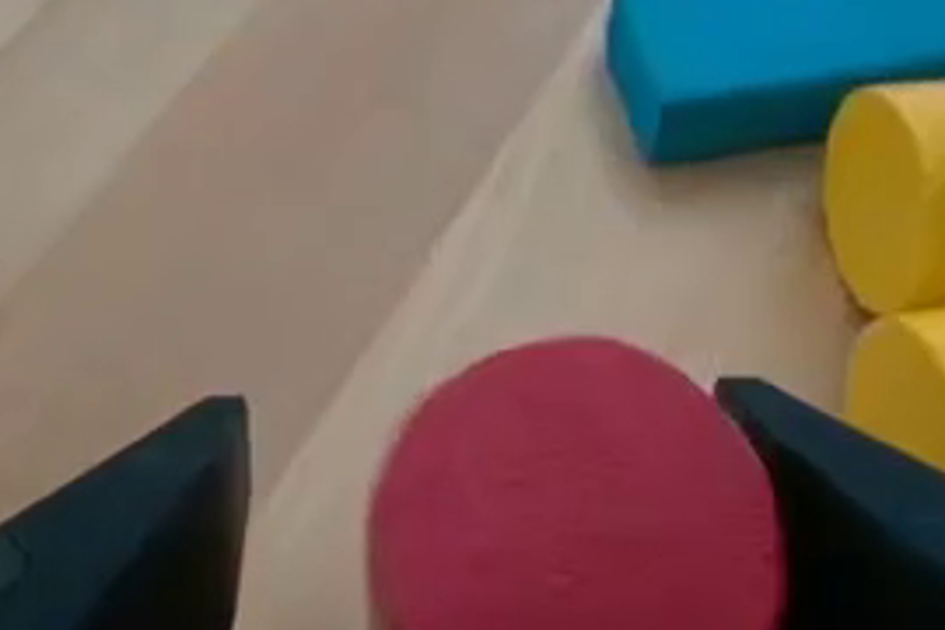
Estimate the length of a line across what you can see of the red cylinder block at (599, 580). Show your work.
Real size ≈ 2.8 cm
Edge pixels: (373, 587), (782, 576)
Apparent size = √((782 - 373)² + (587 - 576)²) = 409 px
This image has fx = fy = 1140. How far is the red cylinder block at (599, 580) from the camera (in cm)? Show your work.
Depth = focal length × real size / apparent size = 1140 × 2.8 / 409 = 7.8 cm
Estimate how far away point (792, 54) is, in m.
0.160
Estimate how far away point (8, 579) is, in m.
0.065
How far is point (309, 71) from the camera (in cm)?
18.1
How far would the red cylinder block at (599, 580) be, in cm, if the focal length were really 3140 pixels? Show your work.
Depth = focal length × real size / apparent size = 3140 × 2.8 / 409 = 21.5 cm
